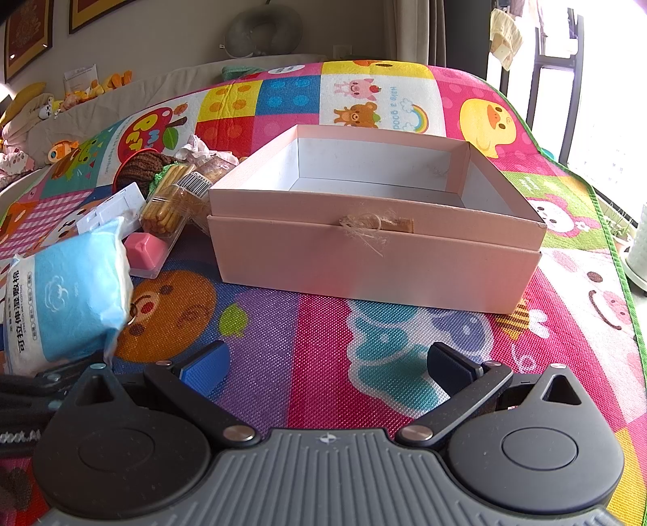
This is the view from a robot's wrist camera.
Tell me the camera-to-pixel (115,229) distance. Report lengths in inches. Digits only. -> 5.5
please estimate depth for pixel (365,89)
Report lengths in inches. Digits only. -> 16.6
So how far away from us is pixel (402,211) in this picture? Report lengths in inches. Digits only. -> 5.8
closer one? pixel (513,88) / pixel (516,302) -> pixel (516,302)
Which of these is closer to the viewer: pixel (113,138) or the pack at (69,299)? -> pack at (69,299)
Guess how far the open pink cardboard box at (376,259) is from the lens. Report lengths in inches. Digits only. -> 6.5
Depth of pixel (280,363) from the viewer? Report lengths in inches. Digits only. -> 6.0
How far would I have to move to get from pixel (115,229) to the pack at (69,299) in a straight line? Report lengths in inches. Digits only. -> 1.9
